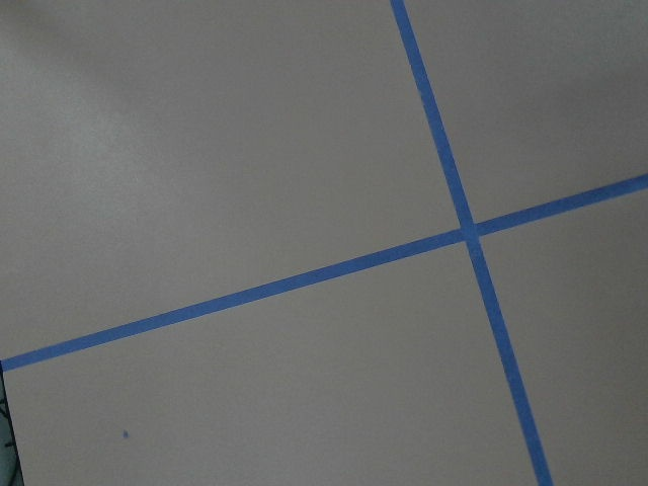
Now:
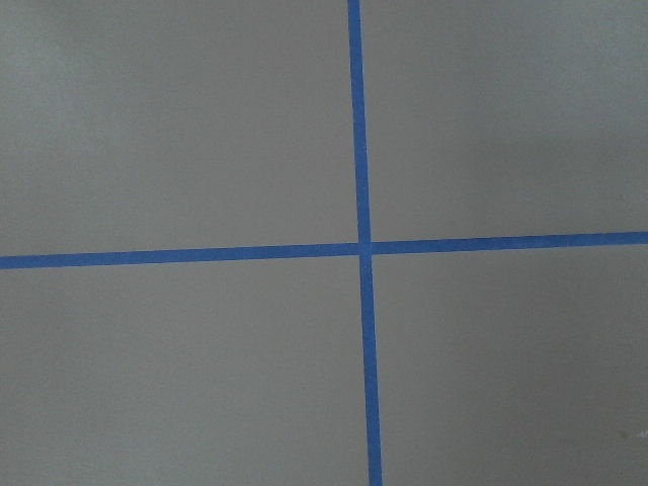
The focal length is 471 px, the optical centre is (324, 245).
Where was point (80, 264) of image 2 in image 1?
[188, 316]
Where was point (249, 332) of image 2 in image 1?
[370, 346]
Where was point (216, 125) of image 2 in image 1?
[284, 146]
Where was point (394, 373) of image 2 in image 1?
[535, 355]
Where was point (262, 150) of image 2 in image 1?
[337, 158]
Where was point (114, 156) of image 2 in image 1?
[195, 202]
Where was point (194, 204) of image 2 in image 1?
[283, 229]
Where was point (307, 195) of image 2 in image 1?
[394, 192]
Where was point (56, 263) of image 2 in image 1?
[165, 320]
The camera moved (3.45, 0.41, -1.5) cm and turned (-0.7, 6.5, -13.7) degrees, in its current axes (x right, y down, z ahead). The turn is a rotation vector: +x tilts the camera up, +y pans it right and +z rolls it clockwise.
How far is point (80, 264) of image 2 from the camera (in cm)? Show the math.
Same point in image 1: (188, 316)
Lens distortion: small
With the camera's turn undone = (188, 316) rotated by (0.7, -6.5, 13.7) degrees = (116, 271)
Disparity in x = 116 - 80 = 36 px
Pixels from centre = 116 - 324 = -208 px
Depth = (focal length * move right - pixels from centre * move ahead) / disparity = (471 * 3.45 - (-208) * (-1.5)) / 36 = (1624.95 - 312) / 36 = 1312.95 / 36 = 36.5 cm
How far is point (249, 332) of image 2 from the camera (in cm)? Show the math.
Same point in image 1: (370, 346)
Lens distortion: small
With the camera's turn undone = (370, 346) rotated by (0.7, -6.5, 13.7) degrees = (292, 342)
Disparity in x = 292 - 249 = 43 px
Pixels from centre = 292 - 324 = -32 px
Depth = (focal length * move right - pixels from centre * move ahead) / disparity = (471 * 3.45 - (-32) * (-1.5)) / 43 = (1624.95 - 48) / 43 = 1576.95 / 43 = 36.7 cm
